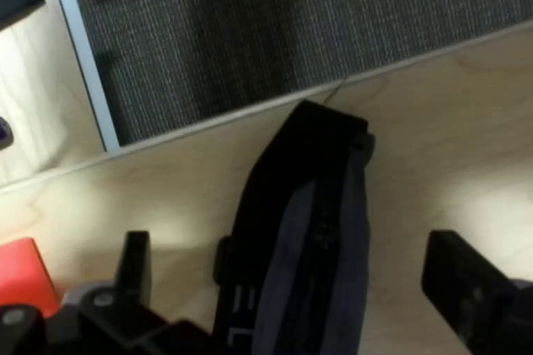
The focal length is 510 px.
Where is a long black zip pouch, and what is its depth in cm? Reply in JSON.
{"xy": [292, 253], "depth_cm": 21.9}
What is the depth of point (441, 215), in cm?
23.3
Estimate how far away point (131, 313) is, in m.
0.111
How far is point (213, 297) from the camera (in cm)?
24.2
